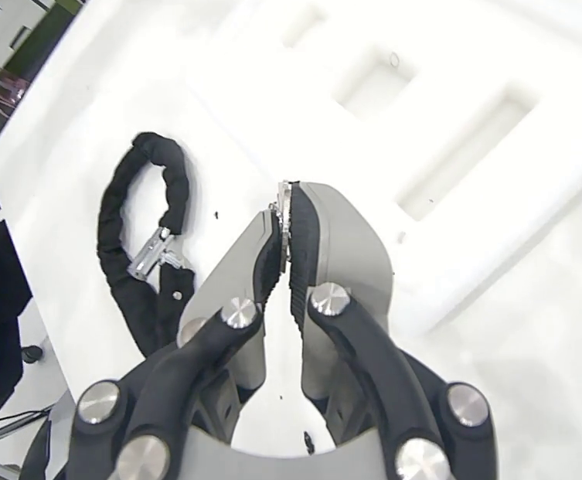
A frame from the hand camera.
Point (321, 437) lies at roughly 26.3cm from the camera.
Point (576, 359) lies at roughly 19.8cm from the camera.
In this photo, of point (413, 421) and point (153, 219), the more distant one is point (153, 219).
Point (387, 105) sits 26.3cm from the camera.
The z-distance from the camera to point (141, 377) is 8.2cm.
